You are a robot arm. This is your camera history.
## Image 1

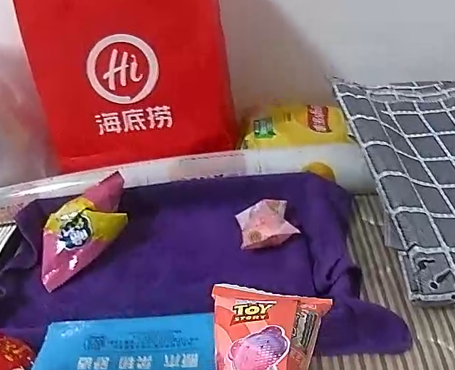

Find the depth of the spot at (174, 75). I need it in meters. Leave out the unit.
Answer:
0.477
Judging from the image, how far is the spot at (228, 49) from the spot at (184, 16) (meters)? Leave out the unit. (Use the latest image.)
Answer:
0.148
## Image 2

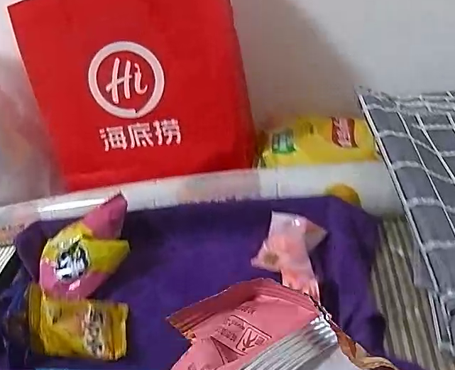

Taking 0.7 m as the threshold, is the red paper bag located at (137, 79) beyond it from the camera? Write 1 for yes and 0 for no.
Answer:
0
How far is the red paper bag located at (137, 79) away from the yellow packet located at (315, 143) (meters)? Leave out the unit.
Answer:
0.207
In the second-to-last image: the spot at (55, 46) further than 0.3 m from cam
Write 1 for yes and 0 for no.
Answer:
1
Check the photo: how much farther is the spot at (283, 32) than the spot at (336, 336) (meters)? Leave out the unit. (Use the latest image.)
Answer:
0.428
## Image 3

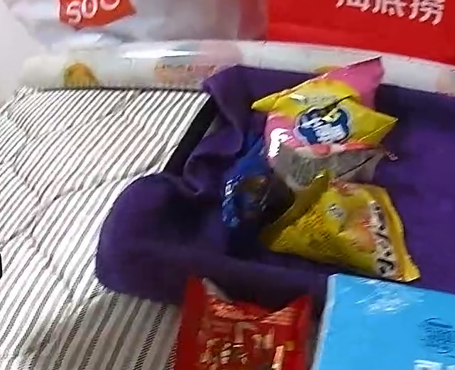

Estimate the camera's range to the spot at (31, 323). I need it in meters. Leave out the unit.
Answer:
0.242
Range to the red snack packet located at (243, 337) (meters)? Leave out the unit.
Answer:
0.194
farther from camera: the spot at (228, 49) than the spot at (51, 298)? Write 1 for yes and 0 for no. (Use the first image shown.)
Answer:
1
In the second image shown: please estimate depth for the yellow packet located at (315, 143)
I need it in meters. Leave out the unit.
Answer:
0.491
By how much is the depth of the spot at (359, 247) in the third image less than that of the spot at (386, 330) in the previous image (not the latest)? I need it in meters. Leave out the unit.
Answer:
0.085
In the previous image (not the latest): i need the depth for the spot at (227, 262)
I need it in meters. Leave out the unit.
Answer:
0.390
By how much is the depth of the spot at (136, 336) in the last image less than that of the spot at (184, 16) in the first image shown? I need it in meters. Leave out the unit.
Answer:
0.210
